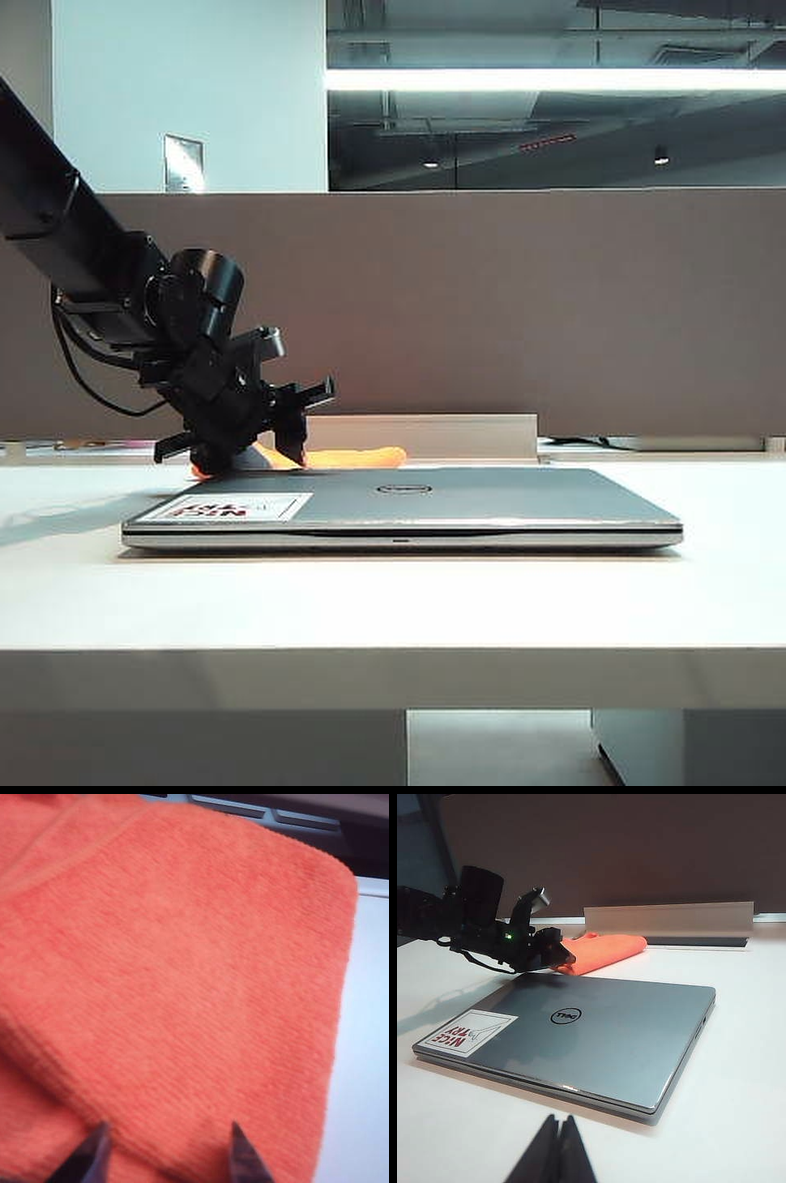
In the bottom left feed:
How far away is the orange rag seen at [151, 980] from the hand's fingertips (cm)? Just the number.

5.9

